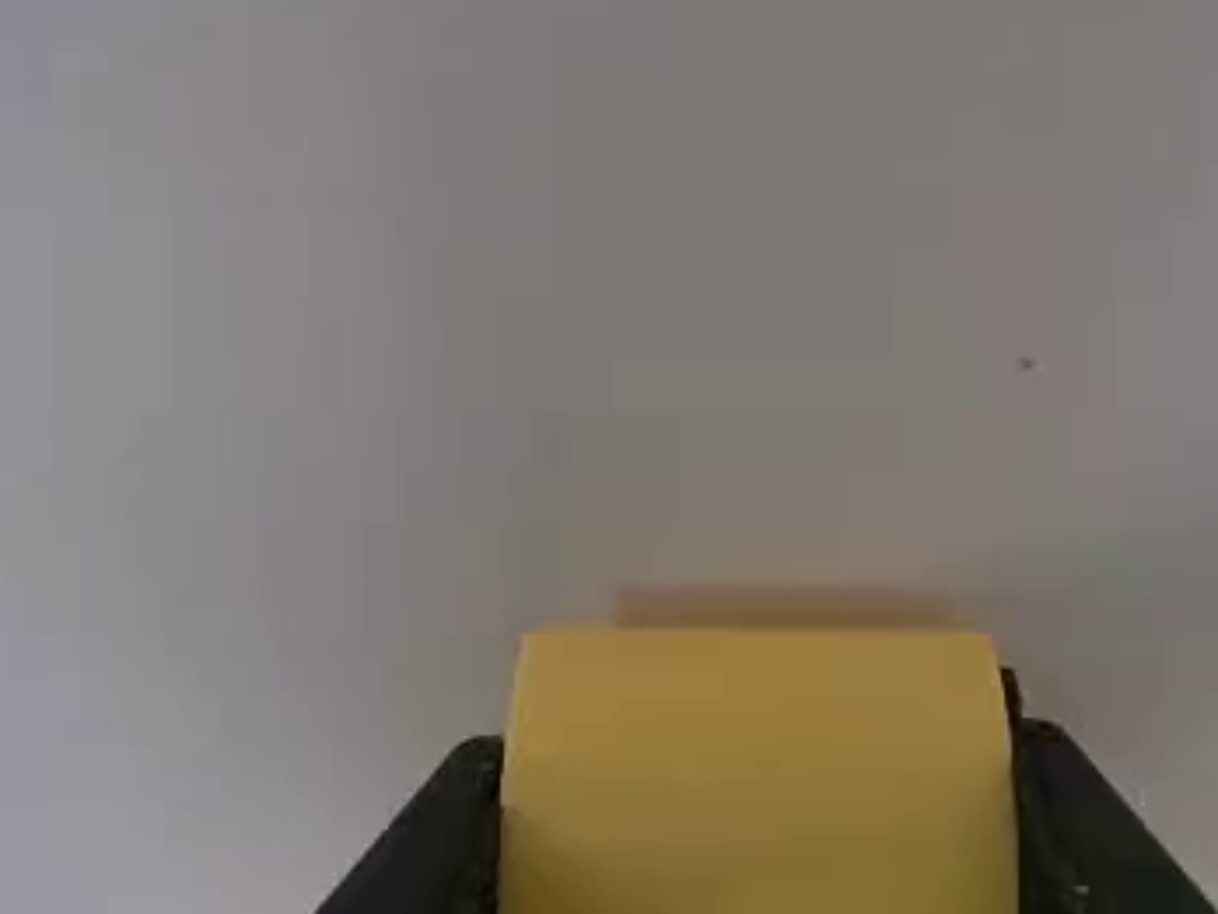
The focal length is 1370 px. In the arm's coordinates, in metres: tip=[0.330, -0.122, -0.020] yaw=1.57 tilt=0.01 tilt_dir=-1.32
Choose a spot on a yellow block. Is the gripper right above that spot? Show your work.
Yellow block: at (761, 877)
Going straight down, the gripper lands at: (761, 807)
Error right in the image ≈ 0.001 m
Error up in the image ≈ 0.008 m (as if seen from straight overhead; perspective puts the point's pixel below the landing spot)
Image right, in the arm's axes = (cos(yaw), sin(yaw)) = (cos(1.57), sin(1.57)) = (0.001, 1.000)
Image up, in the arm's axes = (-sin(yaw), cos(yaw)) = (-1.000, 0.001)
Move = error right * image right + error up * image up = 0.001 * (0.001, 1.000) + 0.008 * (-1.000, 0.001) = (-0.008, 0.001) m
Target = tip + move = (0.330, -0.122) + (-0.008, 0.001) = (0.322, -0.121) m
Length of the move = sqrt((-0.008)^2 + 0.001^2) = 0.008 m
Lined up (within 0.02 m)? 0.008 < 0.02, so yes
